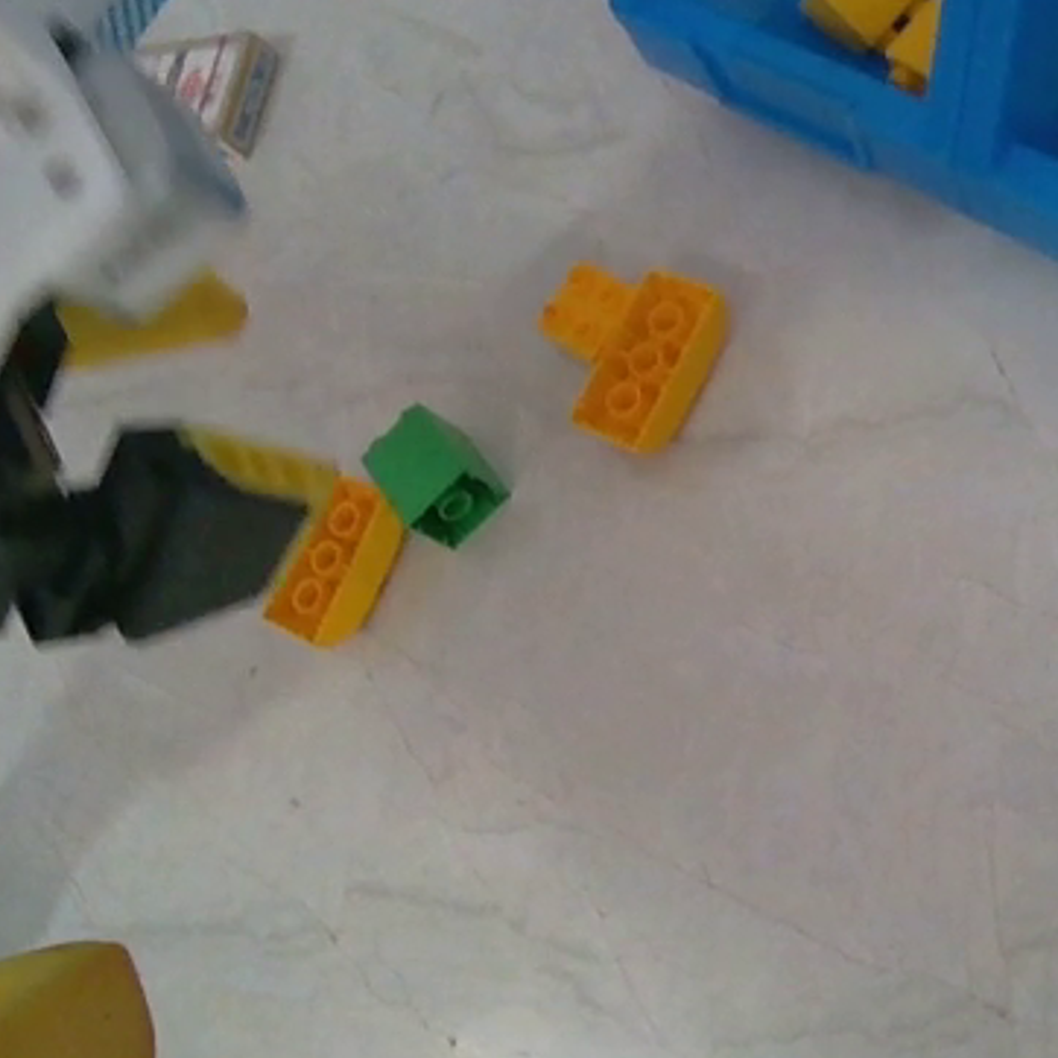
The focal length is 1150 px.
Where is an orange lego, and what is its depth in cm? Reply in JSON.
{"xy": [334, 580], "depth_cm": 43.7}
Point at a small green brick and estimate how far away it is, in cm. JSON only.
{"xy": [425, 463], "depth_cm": 41.8}
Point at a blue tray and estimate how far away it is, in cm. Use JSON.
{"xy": [1053, 10], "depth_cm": 30.9}
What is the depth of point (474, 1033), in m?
0.385
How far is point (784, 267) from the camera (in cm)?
41.9
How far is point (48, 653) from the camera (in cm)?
51.5
